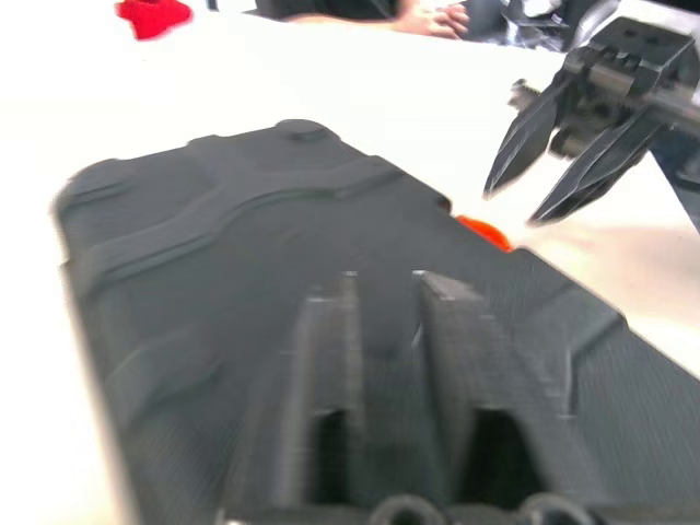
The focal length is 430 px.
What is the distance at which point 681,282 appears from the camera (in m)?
0.227

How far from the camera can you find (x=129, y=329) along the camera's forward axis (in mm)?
115

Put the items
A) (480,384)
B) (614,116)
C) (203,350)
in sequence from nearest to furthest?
(480,384) < (203,350) < (614,116)

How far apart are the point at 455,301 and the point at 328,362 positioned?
0.098ft

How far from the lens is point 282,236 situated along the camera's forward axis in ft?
0.503

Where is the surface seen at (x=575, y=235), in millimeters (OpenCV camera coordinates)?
(136, -17, 257)

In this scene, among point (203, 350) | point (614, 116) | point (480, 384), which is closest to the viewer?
point (480, 384)

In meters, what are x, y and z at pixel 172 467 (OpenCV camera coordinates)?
(-0.036, 0.042, 0.088)

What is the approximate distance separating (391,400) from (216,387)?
0.040 metres

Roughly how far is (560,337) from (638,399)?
0.071ft

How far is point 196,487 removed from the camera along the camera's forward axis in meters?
0.085

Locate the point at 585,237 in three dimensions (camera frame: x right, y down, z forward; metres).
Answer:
(0.141, -0.015, 0.256)

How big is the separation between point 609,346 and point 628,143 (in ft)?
0.376

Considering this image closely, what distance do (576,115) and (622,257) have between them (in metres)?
0.090

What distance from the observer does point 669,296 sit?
0.716 ft

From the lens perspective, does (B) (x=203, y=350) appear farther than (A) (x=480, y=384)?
Yes

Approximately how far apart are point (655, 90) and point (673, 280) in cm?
10.3

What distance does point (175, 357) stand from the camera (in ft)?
0.348

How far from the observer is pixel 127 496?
0.087 meters

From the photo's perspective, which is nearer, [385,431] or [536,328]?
[385,431]

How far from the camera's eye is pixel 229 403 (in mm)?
96

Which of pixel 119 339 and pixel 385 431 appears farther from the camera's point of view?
pixel 119 339

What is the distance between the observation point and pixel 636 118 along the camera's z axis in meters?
0.186
